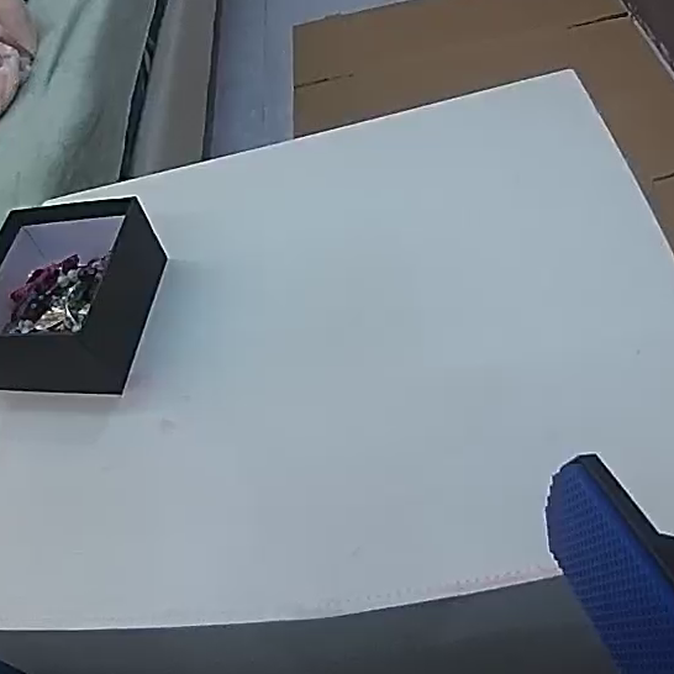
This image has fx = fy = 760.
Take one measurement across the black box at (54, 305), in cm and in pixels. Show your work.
True span ≈ 13.8 cm
Opposite edges: (26, 391), (90, 201)
Span in the image = √((90 - 26)² + (391 - 201)²) = 200 px
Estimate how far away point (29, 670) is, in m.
0.43
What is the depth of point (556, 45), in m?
1.30
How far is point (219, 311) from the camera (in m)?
0.49
